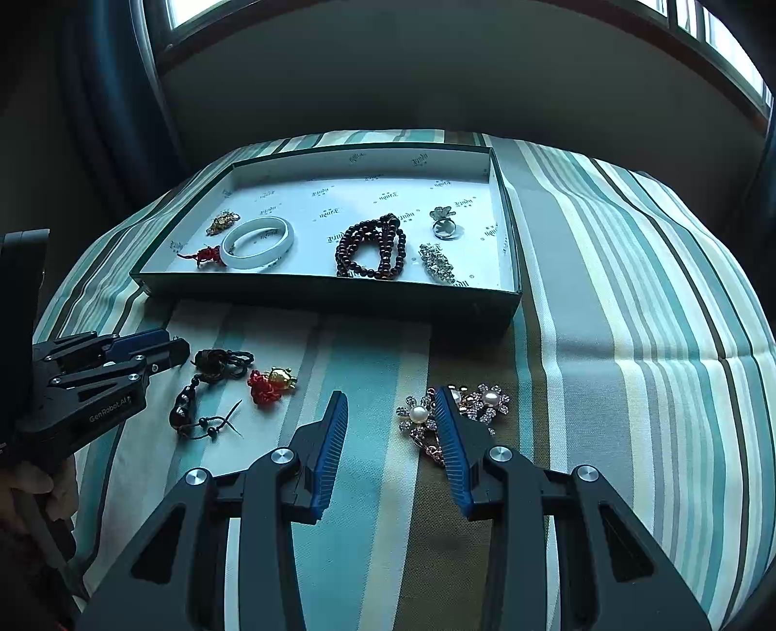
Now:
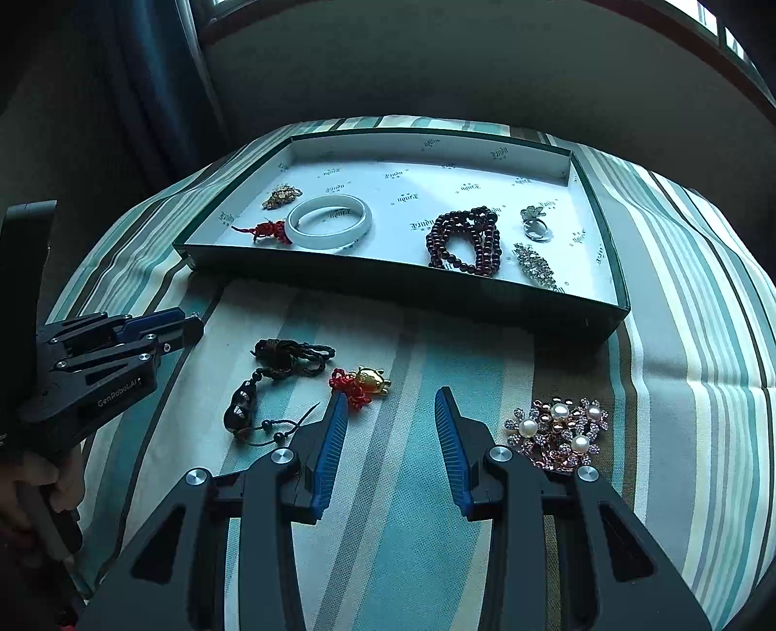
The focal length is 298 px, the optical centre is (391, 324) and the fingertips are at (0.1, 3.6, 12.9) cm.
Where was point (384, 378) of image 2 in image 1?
[291, 376]
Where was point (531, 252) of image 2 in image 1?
[434, 251]
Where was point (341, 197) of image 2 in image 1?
[270, 219]
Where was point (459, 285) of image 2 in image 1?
[360, 290]
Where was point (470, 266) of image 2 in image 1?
[371, 271]
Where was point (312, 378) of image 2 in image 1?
[237, 380]
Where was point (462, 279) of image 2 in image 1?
[362, 284]
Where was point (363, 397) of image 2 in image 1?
[272, 393]
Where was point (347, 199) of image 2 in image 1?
[275, 220]
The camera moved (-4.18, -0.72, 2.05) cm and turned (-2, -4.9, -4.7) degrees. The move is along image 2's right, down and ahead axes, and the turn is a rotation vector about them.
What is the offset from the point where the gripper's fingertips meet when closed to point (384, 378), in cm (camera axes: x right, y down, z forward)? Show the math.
Same point in image 1: (291, 376)
Lens distortion: too large to triangulate
Depth by eye ≈ 14.7 cm
Right of the camera = (x − centre x) × depth / focal length = (384 − 391) × 14.7 / 298 = -0.3 cm
Down from the camera = (y − centre y) × depth / focal length = (378 − 324) × 14.7 / 298 = 2.7 cm
From the fingertips = (right, down, depth) − fingertips = (-0.3, 2.7, 14.7) − (0.1, 3.6, 12.9) = (-0.4, -0.9, 1.8) cm
Would the fingertips close on that exact spot? no
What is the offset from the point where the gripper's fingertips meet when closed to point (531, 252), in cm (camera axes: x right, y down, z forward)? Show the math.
Same point in image 1: (434, 251)
Lens distortion: too large to triangulate
Depth by eye ≈ 17.7 cm
Right of the camera ≈ 9.2 cm
Down from the camera ≈ -4.8 cm
From the fingertips = (right, down, depth) − fingertips = (9.2, -4.8, 17.7) − (0.1, 3.6, 12.9) = (9.1, -8.4, 4.8) cm
Would the fingertips close on that exact spot? no
